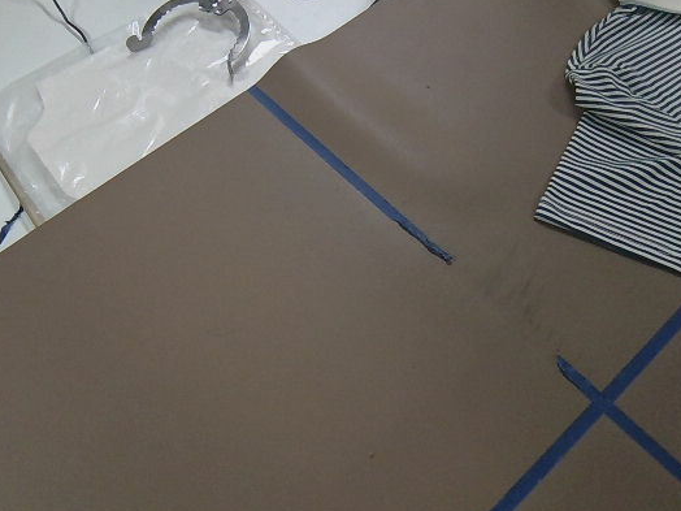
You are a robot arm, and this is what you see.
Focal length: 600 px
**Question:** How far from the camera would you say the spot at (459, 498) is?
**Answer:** 40.1 centimeters

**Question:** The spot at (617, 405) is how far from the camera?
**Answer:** 42.6 centimeters

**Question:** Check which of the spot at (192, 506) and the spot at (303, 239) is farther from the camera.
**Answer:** the spot at (303, 239)

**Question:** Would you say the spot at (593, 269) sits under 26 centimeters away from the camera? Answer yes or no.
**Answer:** no

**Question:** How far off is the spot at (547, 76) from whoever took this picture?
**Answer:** 56.9 centimeters

